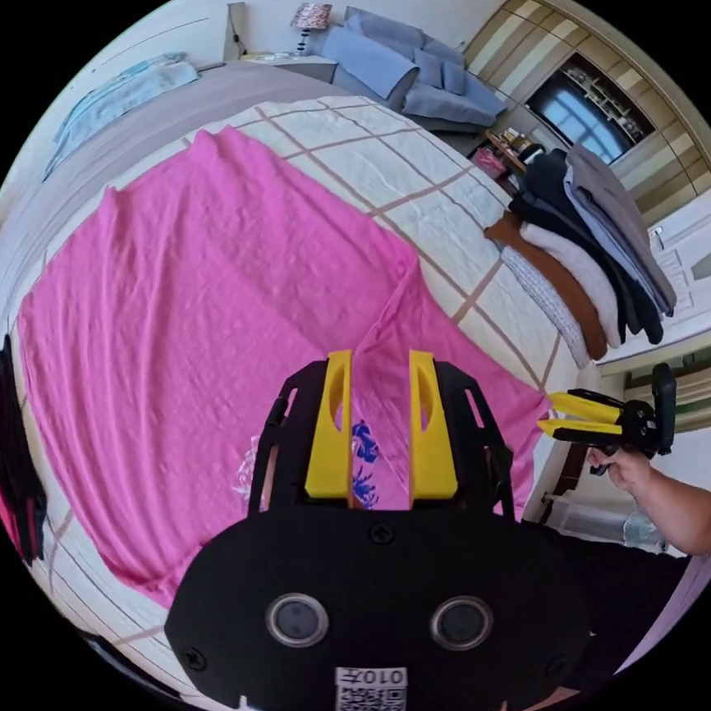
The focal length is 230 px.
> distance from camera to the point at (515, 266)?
Roughly 406 mm.
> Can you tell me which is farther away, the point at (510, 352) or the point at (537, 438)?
The point at (510, 352).
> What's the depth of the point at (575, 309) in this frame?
Roughly 361 mm.
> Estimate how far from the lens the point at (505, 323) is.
Roughly 372 mm.
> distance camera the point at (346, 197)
Roughly 351 mm.
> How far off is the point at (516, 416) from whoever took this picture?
Roughly 315 mm.
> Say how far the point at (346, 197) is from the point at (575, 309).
Roughly 534 mm.
